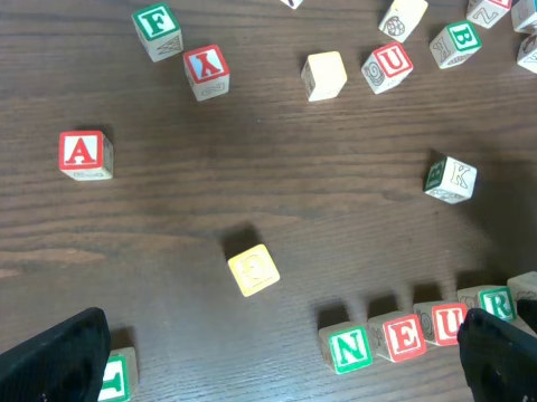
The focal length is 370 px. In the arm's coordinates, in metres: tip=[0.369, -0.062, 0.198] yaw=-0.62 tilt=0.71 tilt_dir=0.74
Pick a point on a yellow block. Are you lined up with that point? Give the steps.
Yellow block: pixel (252, 269)
Spot straight below the gripper: (233, 302)
Offset right in the image ≈ 0.011 m
Offset up in the image ≈ 0.025 m
Image right, in the arm's axes = (cos(yaw), sin(yaw)) = (cos(-0.62), sin(-0.62)) = (0.814, -0.581)
Image up, in the arm's axes = (-sin(yaw), cos(yaw)) = (0.581, 0.814)
Move = offset right * image right + offset up * image up = 0.011 * (0.814, -0.581) + 0.025 * (0.581, 0.814) = (0.023, 0.014) m
Goal = tip + move = (0.369, -0.062) + (0.023, 0.014) = (0.392, -0.048) m
Distance to move = sqrt(0.023^2 + 0.014^2) = 0.027 m
Lined up (within 0.02 m)? 0.027 >= 0.02, so no
